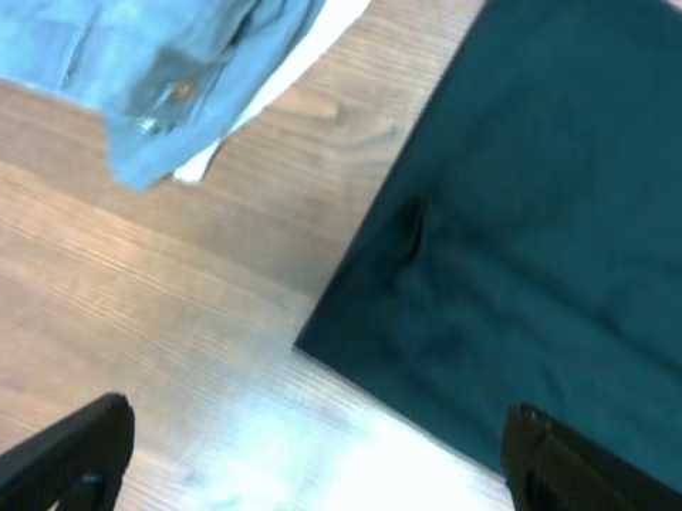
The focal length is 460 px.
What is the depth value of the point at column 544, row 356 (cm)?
28.9
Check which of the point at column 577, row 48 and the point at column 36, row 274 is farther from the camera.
point at column 36, row 274
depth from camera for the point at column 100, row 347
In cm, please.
33.4
